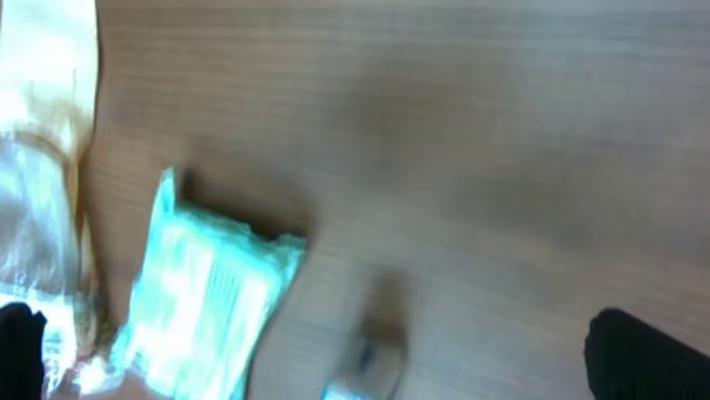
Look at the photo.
(1) Tell me the along-axis distance from the gripper's tips to the small teal packet at pixel (212,282). Answer in millimeters. No need to be exact. Tell me briefly.
Solution: Around 128mm forward.
(2) Whether the small teal packet at pixel (212,282) is to the gripper's right. (Y/N)
Solution: N
